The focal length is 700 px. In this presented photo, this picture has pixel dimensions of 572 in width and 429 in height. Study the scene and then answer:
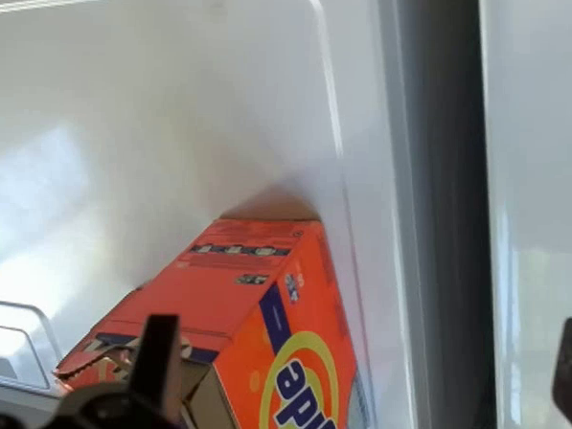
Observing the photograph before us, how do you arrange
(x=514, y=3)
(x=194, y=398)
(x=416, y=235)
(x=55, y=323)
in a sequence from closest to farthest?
(x=194, y=398), (x=514, y=3), (x=416, y=235), (x=55, y=323)

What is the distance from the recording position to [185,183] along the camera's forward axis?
60.1cm

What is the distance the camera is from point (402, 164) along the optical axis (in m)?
0.527

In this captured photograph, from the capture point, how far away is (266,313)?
48.2 centimetres

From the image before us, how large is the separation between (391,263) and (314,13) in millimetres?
198

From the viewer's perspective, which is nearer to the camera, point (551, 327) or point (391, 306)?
point (551, 327)

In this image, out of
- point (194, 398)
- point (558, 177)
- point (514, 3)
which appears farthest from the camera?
point (558, 177)

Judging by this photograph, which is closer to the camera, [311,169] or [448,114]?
[311,169]

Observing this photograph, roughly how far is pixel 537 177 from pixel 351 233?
144mm

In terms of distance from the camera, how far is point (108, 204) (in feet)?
2.136

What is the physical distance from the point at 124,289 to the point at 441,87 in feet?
1.179

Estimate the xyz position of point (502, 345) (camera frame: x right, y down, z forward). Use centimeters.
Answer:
(16.7, 10.2, 55.3)

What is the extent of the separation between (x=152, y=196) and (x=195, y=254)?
0.098 meters

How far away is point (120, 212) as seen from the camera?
0.648 metres

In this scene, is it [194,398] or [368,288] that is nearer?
[194,398]

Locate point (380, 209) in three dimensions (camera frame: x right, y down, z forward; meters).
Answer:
(0.071, -0.003, 0.538)

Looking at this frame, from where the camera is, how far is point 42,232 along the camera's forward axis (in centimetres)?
70.7

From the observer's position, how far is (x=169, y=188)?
24.02 inches

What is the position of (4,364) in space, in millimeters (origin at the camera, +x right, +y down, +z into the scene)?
(-359, 191, 861)

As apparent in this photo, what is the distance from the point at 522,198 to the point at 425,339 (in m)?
0.181

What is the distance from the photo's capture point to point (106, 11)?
1.806 ft

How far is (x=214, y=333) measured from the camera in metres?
0.446

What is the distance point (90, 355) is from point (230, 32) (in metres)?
0.250
